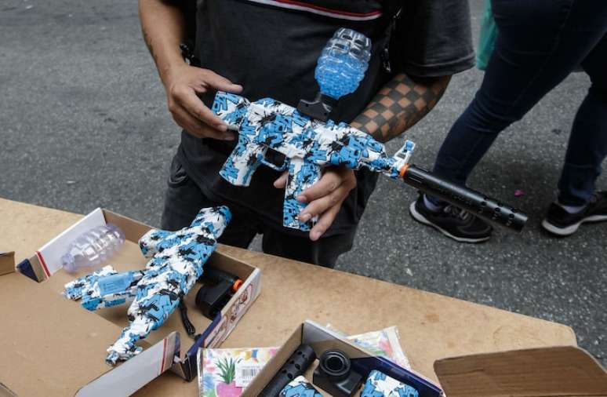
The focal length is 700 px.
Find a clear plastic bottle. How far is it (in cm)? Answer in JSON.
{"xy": [343, 63], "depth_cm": 101.7}
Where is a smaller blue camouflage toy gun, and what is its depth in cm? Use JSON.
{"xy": [330, 139], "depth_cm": 102.1}
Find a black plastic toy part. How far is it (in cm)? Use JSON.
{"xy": [465, 199], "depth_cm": 95.8}
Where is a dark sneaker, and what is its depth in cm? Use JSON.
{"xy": [452, 222], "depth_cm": 205.7}
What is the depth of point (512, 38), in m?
1.55
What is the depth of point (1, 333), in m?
0.91
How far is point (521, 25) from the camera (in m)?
1.52
